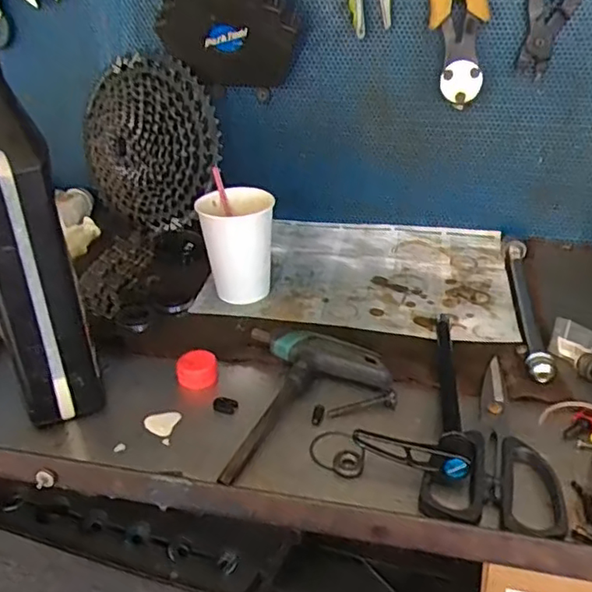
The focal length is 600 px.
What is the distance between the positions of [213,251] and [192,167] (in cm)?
13.5

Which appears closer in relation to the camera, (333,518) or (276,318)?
(333,518)

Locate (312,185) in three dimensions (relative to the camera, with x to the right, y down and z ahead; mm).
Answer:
(19, -127, 697)

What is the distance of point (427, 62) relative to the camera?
60.9cm

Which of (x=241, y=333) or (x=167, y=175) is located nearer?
(x=241, y=333)

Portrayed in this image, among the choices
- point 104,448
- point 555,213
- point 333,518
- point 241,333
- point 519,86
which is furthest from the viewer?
point 555,213

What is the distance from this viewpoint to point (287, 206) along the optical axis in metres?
0.713

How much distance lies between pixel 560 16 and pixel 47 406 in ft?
1.813

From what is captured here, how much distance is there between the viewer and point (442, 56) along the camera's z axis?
59.2 centimetres

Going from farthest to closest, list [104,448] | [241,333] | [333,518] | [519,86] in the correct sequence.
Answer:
[519,86], [241,333], [104,448], [333,518]

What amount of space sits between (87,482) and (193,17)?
44.1 cm

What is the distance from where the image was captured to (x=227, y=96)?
2.086 ft

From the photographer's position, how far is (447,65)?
1.900 ft

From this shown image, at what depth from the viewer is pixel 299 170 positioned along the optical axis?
2.245 feet

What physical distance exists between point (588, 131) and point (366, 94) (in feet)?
0.746

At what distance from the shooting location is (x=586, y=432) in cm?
41.8

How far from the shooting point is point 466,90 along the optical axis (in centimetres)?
58.4

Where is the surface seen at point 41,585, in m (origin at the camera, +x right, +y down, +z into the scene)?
(-0.214, 0.244, 0.508)

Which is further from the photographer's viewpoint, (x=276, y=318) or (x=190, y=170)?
(x=190, y=170)

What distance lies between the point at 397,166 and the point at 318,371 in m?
0.318

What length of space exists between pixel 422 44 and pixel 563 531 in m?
0.462

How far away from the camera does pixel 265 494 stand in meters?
0.353

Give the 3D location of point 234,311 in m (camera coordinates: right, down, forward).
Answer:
(-0.057, 0.015, 0.556)
